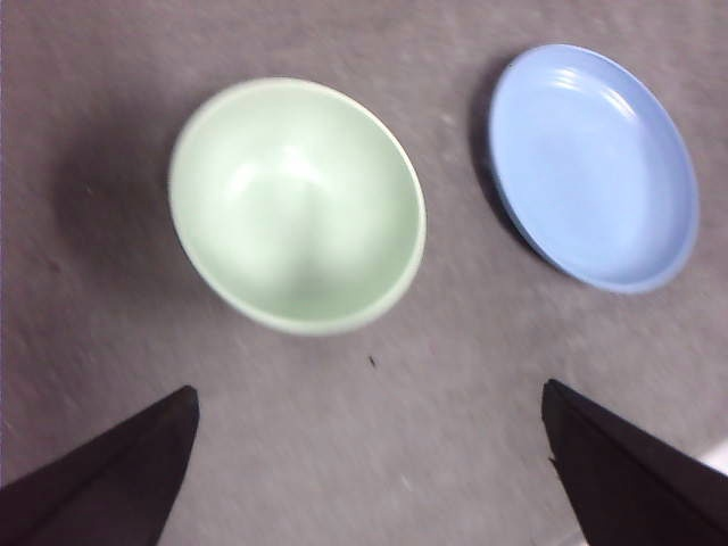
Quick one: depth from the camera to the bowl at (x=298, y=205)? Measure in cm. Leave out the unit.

31.8

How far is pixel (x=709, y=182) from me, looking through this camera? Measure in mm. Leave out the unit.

486

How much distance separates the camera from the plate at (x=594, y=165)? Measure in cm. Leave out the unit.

43.0

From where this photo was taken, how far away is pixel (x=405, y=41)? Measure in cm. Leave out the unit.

39.1

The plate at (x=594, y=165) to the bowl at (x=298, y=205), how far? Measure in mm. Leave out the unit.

259

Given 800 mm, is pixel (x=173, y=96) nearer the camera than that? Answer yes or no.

yes

